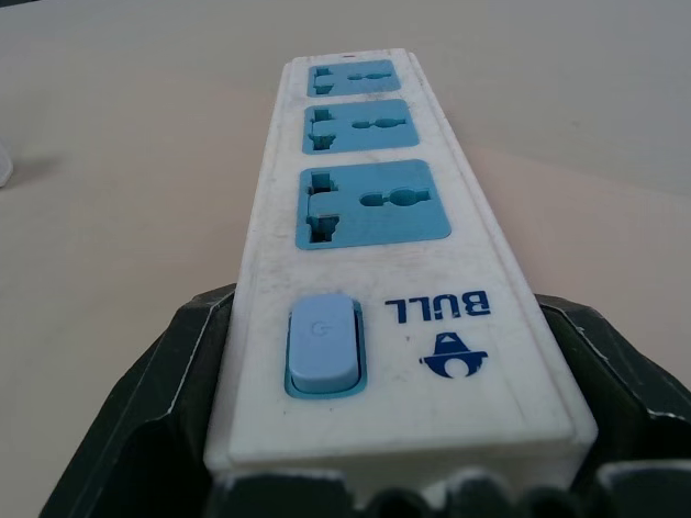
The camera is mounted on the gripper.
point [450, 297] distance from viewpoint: 3.0 inches
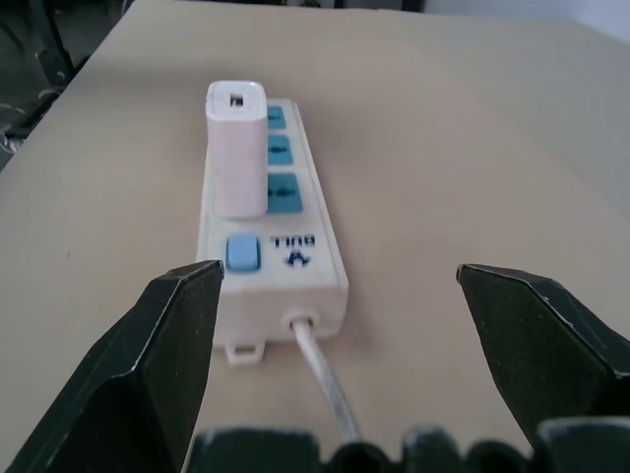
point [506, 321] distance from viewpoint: 3.2 inches
